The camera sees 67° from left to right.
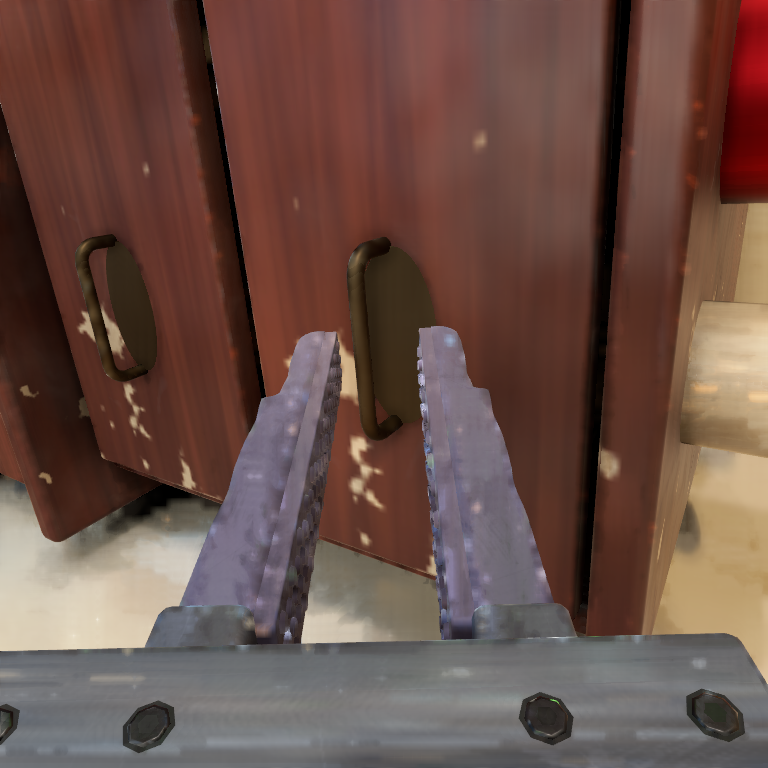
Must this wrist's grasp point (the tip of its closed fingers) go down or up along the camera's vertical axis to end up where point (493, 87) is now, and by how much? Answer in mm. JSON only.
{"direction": "up", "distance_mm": 91}

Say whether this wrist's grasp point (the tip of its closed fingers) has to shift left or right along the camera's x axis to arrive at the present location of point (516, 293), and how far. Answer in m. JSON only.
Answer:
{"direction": "right", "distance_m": 0.051}

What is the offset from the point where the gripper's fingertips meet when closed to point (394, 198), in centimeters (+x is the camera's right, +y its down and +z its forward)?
(0.5, -6.5, 6.1)

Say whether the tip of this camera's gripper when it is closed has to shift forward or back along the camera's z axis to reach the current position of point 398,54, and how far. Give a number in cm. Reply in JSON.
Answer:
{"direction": "forward", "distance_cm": 4.0}

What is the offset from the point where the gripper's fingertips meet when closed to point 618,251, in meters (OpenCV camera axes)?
(0.076, -0.034, 0.018)

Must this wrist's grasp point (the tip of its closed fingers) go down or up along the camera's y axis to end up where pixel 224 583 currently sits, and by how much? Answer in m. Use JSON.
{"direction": "down", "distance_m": 0.037}

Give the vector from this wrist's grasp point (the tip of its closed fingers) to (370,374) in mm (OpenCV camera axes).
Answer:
(-4, 4, 70)

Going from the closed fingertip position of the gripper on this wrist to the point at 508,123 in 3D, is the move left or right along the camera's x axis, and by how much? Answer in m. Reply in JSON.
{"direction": "right", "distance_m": 0.043}

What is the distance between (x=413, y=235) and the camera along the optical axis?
0.754 ft

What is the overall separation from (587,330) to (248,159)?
167 mm

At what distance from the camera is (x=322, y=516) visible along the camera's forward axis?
12.67 inches

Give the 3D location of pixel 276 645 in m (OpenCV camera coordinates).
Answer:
(-0.011, 0.028, 0.062)

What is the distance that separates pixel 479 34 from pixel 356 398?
0.156 m

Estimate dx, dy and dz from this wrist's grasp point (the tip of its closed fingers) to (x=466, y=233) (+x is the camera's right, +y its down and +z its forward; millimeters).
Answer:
(32, -48, 50)

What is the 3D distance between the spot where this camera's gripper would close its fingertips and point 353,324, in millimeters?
64

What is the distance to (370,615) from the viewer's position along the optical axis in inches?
15.22

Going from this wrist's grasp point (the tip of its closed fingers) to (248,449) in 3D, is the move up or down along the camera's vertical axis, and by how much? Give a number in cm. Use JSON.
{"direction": "down", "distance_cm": 2.1}

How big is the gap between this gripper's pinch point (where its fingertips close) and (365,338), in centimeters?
6.4

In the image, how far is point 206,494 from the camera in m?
0.379
